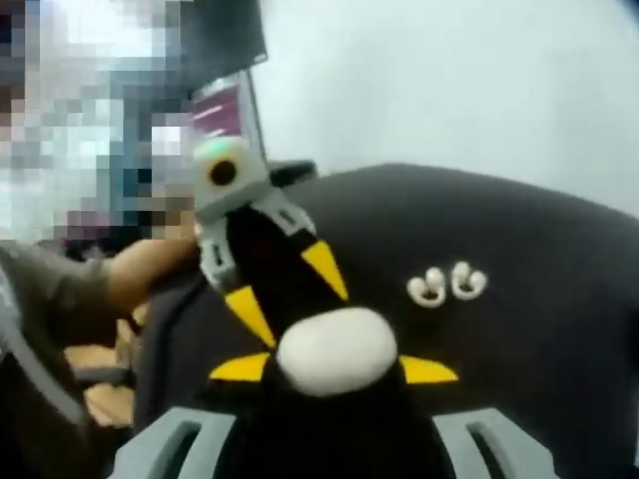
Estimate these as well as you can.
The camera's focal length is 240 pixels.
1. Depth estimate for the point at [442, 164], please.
~603 mm.
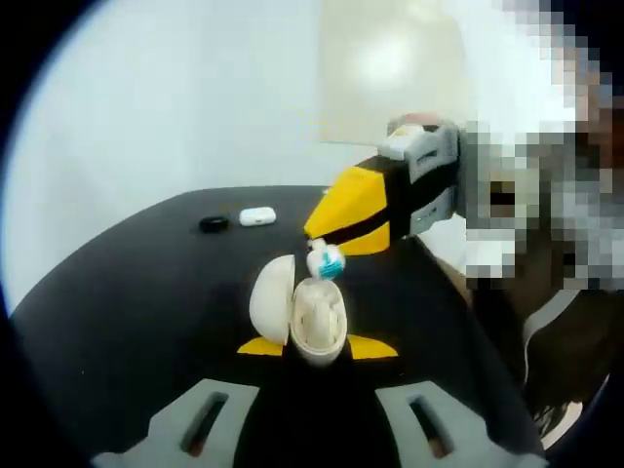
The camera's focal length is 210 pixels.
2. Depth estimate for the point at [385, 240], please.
~118 mm.
